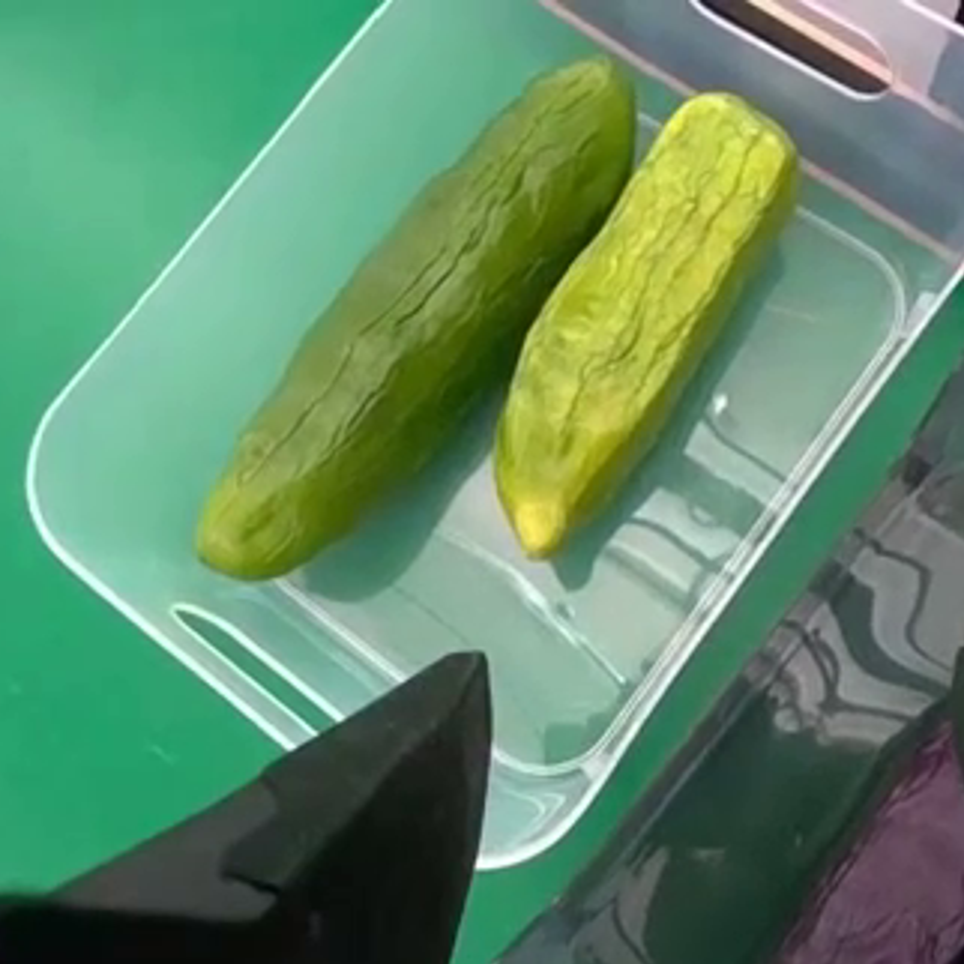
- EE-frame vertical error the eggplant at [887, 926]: down: 4 in
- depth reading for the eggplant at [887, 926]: 8 in
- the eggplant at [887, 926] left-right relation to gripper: right
